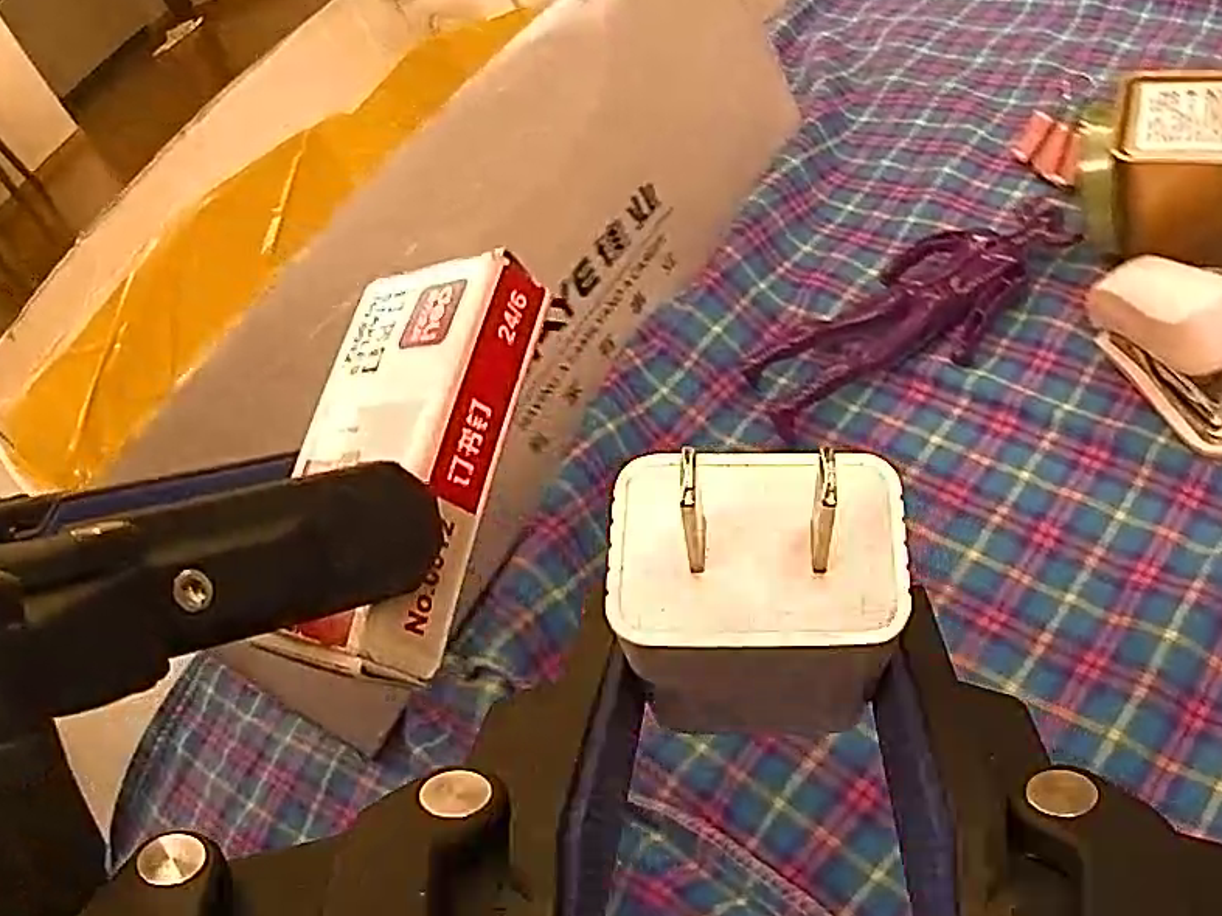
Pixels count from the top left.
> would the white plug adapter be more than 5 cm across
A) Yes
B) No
B)
